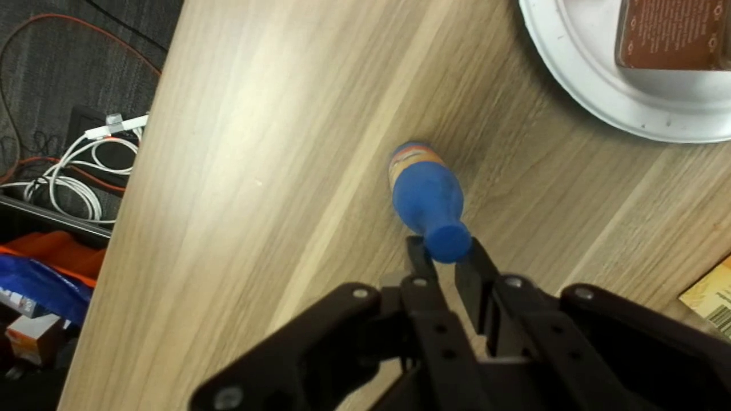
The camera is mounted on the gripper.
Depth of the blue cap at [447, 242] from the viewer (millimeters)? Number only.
152

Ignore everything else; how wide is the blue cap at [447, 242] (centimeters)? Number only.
1.6

